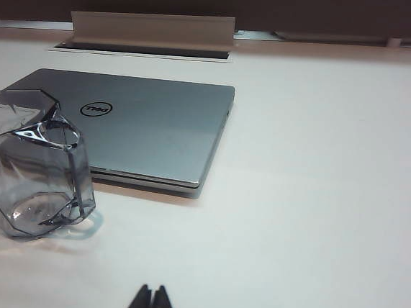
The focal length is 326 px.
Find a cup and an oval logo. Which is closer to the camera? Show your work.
Cup: at (18, 169), depth: about 22.7 cm
Oval logo: at (96, 109), depth: about 41.5 cm
Compare the depths: 22.7 < 41.5
Closer to the camera: cup
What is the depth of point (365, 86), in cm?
51.2
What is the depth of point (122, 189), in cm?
32.3
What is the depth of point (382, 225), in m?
0.278
